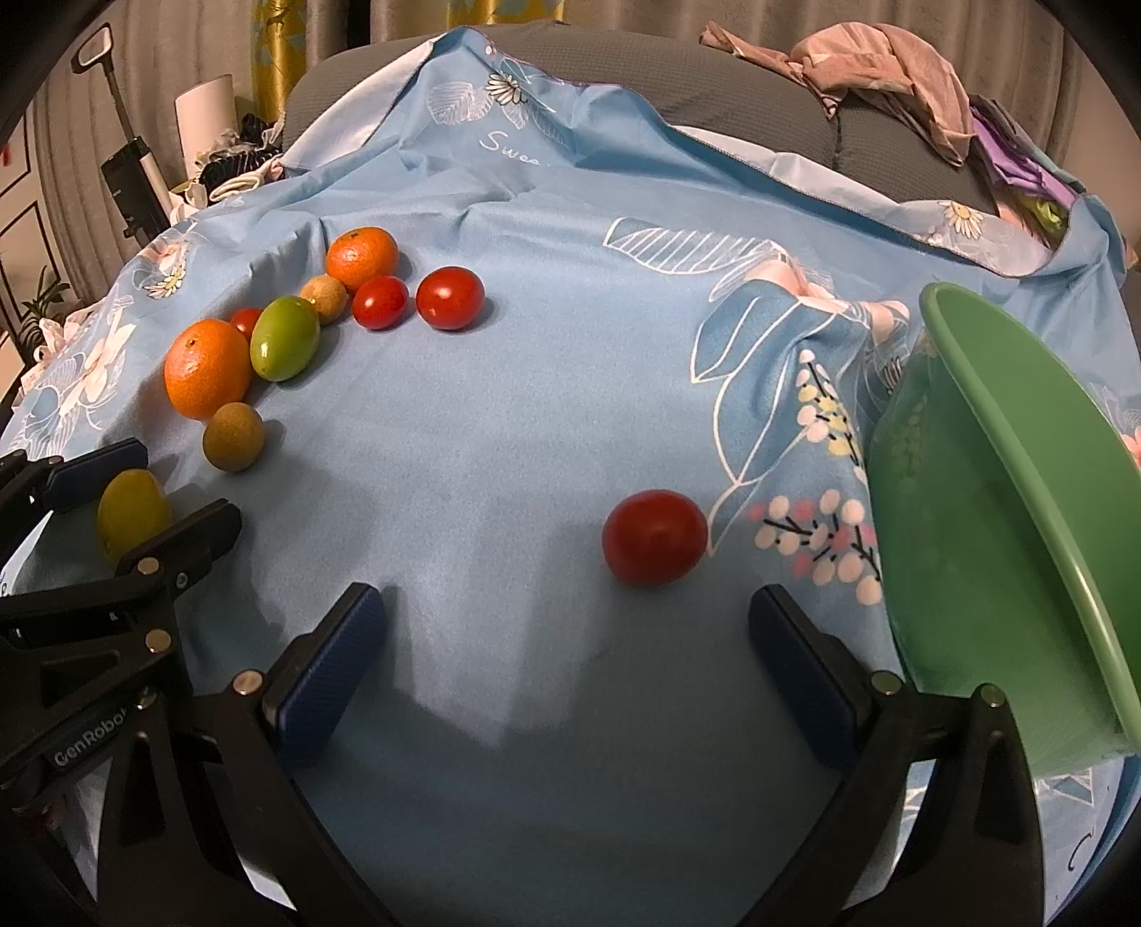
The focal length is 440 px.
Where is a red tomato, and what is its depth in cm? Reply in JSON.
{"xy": [655, 533], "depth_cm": 10.4}
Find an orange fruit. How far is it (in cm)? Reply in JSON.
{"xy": [207, 371], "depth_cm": 12.7}
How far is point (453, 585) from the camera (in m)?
0.117
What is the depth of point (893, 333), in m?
0.175
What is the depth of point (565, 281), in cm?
21.5
